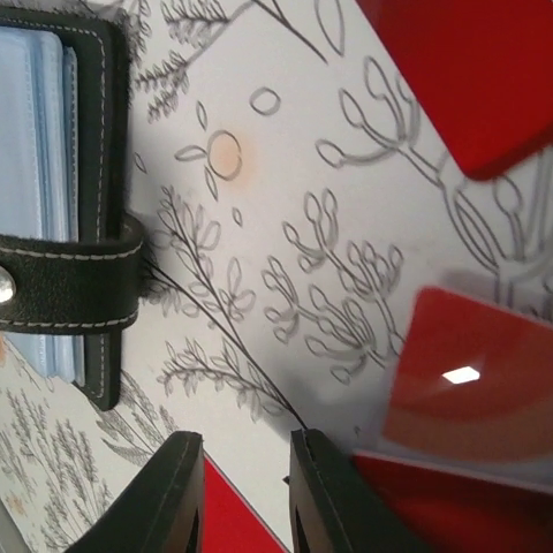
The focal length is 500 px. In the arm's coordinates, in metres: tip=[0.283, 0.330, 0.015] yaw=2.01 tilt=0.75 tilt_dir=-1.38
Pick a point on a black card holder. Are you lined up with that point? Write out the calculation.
Black card holder: at (77, 279)
Spot straight below the gripper: (281, 438)
Offset right in the picture ≈ -0.032 m
Offset up in the picture ≈ 0.033 m
Picture right, in the arm's axes = (cos(yaw), sin(yaw)) = (cos(2.01), sin(2.01)) = (-0.425, 0.905)
Picture up, in the arm's axes = (-sin(yaw), cos(yaw)) = (-0.905, -0.425)
Move = offset right · picture right + offset up · picture up = -0.032 · (-0.425, 0.905) + 0.033 · (-0.905, -0.425) = (-0.016, -0.043) m
New position = tip + move = (0.283, 0.330) + (-0.016, -0.043) = (0.267, 0.287) m
Distance to move = √((-0.016)² + (-0.043)²) = 0.046 m
Lined up (within 0.02 m)? 0.046 ≥ 0.02, so no
